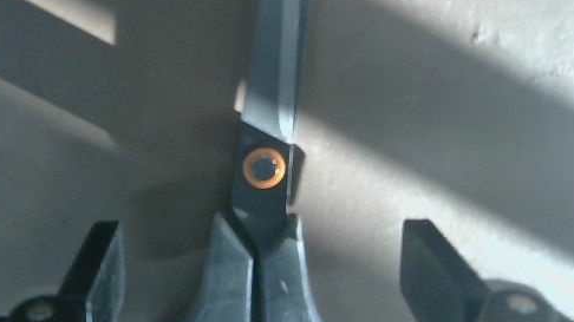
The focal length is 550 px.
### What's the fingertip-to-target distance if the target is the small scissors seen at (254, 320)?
I'd put it at 2.3 centimeters.

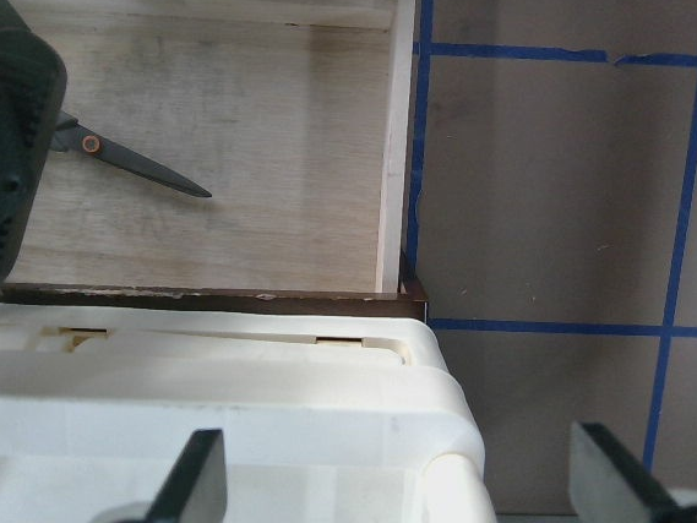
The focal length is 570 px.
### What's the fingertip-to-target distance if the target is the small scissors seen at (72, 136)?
I'd put it at 29.4 centimeters.

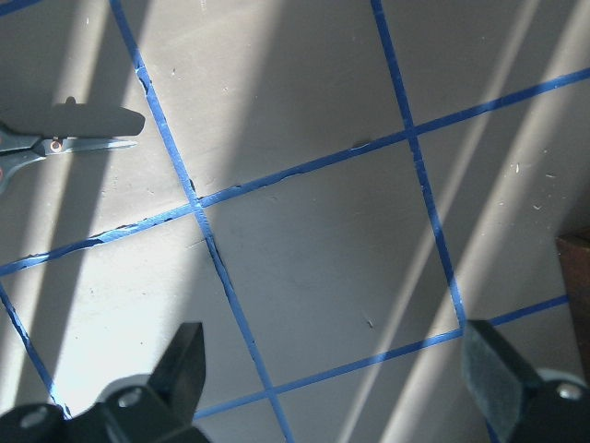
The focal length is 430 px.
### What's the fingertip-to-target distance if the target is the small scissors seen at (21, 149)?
I'd put it at 40.9 centimeters.

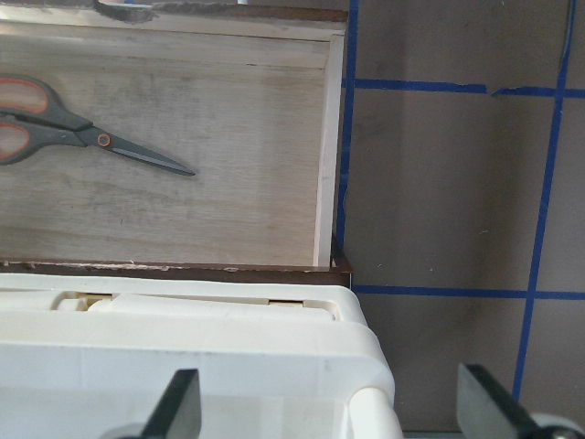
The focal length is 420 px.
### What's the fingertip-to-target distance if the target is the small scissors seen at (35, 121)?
I'd put it at 32.9 centimeters.

